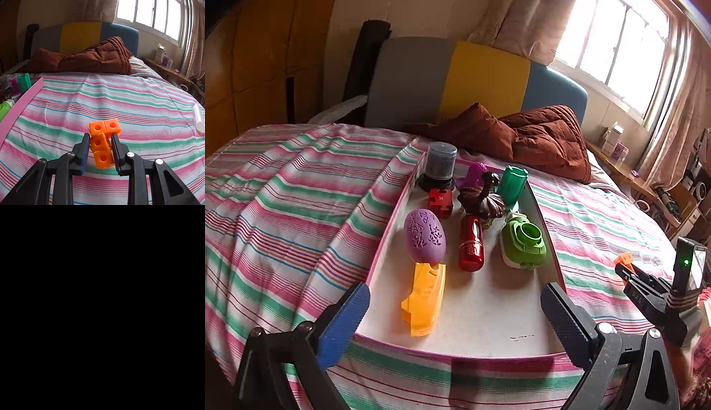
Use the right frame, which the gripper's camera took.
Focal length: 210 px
A straight line from the egg @ (424, 236) to the capsule @ (470, 245) would be 5.0 centimetres long.
From the look of it, the bed @ (289, 203) is 22.9 centimetres from the camera.
The distance between the lens and point (349, 354) is 11.7 centimetres.
The depth of the egg @ (424, 236) is 19.8 centimetres.
Looking at point (333, 126) and the capsule @ (470, 245), what sits nearer the lens is the capsule @ (470, 245).
The estimated depth of point (422, 249) from the camera is 18.9 centimetres.
The segment joining point (370, 361) and point (349, 354) has a length of 1.9 centimetres.
